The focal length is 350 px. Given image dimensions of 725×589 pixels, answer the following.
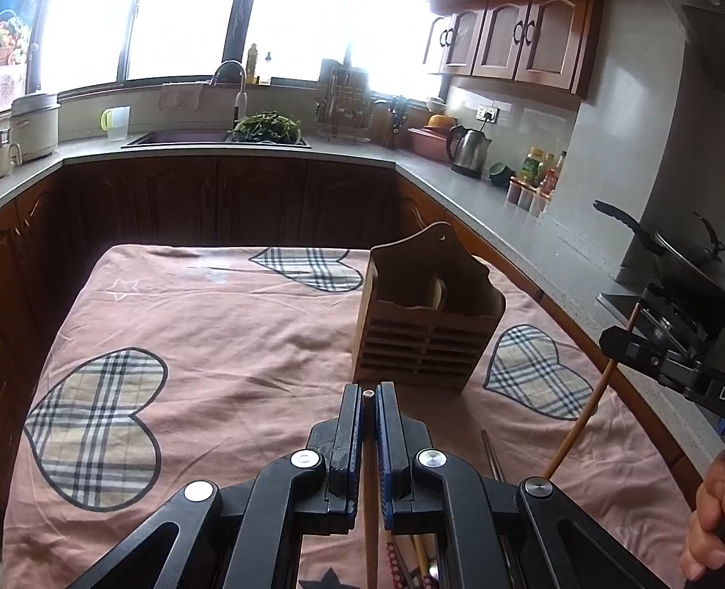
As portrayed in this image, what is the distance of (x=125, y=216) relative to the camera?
1.171 metres

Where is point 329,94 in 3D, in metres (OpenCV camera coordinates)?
(-0.163, -0.972, 1.477)

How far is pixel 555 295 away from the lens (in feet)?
2.061

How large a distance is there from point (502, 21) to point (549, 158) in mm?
634

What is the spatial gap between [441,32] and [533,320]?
1681mm

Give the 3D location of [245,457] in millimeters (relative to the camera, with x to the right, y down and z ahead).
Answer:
(-109, 150, 282)

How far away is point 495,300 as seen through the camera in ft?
1.206

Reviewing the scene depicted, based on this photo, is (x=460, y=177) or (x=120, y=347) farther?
(x=460, y=177)

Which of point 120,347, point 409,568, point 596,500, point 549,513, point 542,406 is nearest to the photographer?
point 549,513

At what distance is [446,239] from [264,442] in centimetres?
28.6

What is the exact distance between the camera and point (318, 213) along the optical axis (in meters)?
1.429

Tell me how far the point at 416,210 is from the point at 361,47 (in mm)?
1271

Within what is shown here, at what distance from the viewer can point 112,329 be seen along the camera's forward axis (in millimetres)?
370

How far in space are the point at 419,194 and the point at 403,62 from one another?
123.2 centimetres

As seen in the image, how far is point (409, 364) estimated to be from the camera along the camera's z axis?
1.260 feet

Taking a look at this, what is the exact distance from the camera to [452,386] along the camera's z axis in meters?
0.408

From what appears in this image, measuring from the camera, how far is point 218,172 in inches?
47.51

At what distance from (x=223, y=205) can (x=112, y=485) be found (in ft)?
4.099

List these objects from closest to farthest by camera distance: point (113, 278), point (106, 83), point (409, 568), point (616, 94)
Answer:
point (409, 568) → point (113, 278) → point (616, 94) → point (106, 83)

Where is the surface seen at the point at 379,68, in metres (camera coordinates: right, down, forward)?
(0.097, -1.377, 1.780)

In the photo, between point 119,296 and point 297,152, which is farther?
point 297,152

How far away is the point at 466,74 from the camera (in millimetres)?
1277

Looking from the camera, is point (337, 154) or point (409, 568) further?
point (337, 154)
